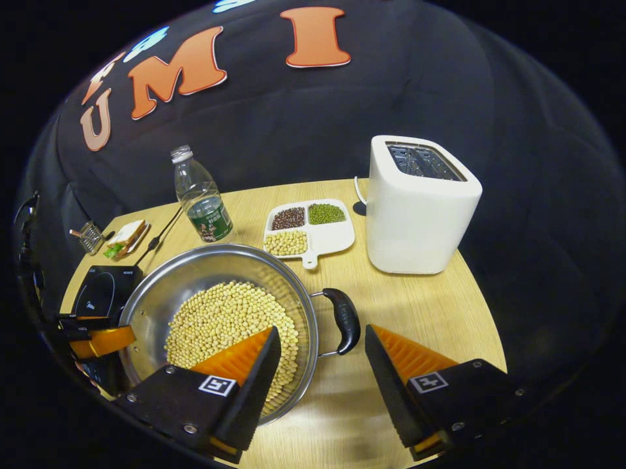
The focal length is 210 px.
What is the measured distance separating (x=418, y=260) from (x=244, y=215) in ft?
1.156

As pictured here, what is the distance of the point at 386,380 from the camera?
0.079 meters

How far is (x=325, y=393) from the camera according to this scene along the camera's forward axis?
151 millimetres

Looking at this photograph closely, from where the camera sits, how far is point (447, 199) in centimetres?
17.1

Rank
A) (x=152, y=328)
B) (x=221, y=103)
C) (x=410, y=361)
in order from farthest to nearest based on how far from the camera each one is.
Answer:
(x=221, y=103) > (x=152, y=328) > (x=410, y=361)

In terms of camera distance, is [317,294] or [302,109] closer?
[317,294]

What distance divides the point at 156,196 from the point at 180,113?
1.113 ft

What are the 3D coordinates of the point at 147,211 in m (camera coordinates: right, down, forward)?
(-0.581, -0.112, 0.587)

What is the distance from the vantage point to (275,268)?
8.63 inches

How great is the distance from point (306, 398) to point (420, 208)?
0.786 ft

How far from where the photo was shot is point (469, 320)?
183 millimetres

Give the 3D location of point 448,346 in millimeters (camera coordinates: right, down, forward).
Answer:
(147, 132, 166)

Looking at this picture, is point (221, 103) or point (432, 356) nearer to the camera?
point (432, 356)

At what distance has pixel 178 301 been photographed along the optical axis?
24.7cm

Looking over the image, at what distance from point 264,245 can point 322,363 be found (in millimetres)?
205

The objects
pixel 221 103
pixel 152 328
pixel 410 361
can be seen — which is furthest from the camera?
pixel 221 103

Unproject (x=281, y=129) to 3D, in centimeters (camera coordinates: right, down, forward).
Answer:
(-7.9, -30.5, 48.6)

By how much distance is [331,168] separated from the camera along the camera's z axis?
1.823ft

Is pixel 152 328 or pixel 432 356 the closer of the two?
pixel 432 356

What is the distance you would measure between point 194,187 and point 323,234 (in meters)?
0.195

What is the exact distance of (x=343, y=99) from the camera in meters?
0.431

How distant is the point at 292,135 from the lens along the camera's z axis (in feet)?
1.632

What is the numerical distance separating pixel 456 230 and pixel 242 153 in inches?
20.97
